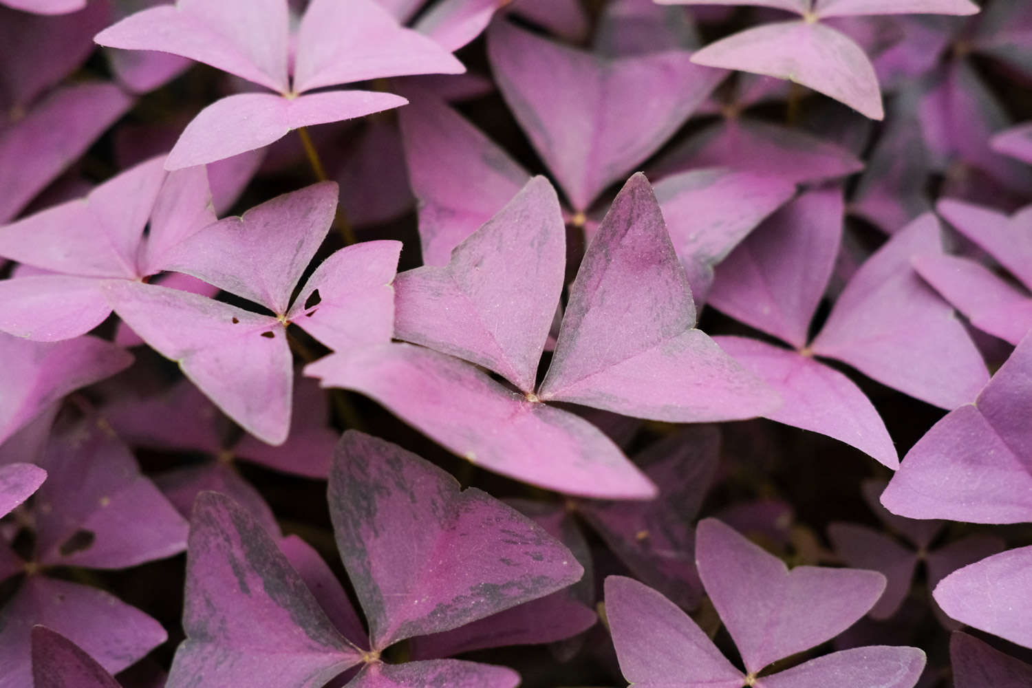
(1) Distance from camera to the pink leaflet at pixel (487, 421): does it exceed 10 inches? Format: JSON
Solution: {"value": false}
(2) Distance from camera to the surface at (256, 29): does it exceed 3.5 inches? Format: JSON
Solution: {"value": true}
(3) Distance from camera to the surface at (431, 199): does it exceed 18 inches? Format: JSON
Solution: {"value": false}
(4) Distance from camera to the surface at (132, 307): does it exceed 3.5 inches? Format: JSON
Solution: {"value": true}
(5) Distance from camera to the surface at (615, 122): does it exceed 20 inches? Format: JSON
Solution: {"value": false}
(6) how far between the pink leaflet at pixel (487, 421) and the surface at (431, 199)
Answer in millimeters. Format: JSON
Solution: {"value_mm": 66}
